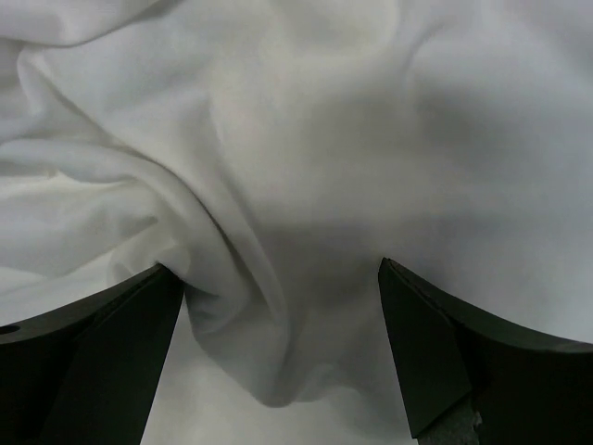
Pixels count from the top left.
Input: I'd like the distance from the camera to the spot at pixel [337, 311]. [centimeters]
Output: 14.7
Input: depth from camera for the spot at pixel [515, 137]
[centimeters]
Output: 12.3
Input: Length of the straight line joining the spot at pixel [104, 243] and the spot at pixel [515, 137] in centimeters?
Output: 15.4
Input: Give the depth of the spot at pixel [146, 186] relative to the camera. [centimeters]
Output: 13.2
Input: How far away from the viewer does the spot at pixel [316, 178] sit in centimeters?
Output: 12.9
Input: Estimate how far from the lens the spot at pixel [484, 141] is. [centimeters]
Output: 12.4
